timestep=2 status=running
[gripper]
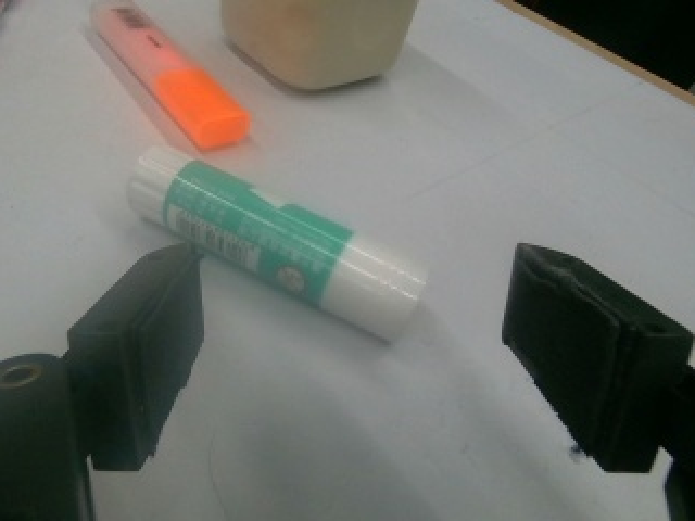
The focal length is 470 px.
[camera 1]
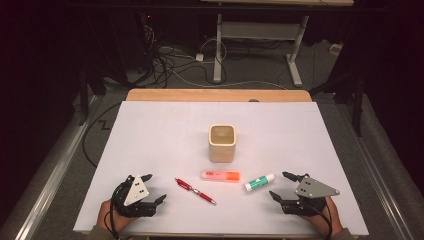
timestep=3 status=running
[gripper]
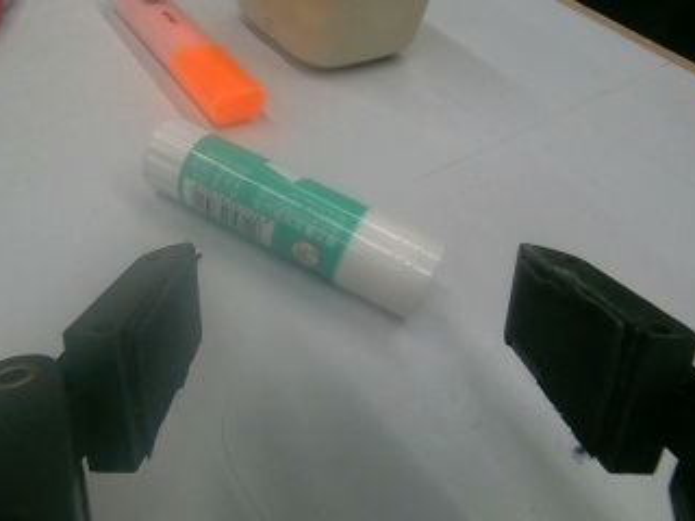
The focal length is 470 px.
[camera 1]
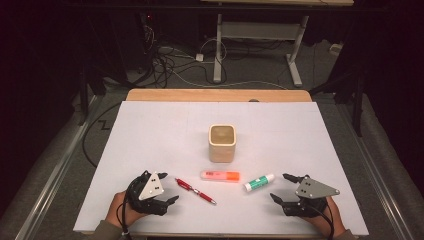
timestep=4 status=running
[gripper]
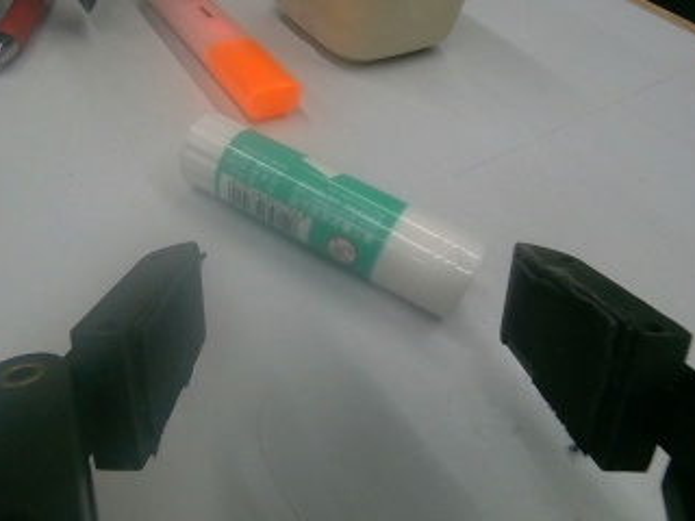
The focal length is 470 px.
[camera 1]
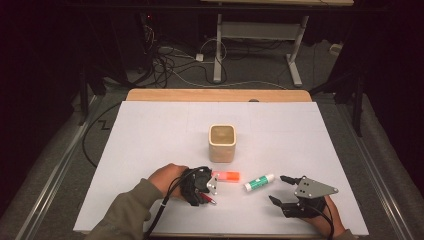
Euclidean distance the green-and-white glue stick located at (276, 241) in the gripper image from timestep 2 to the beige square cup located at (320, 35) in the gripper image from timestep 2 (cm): 12
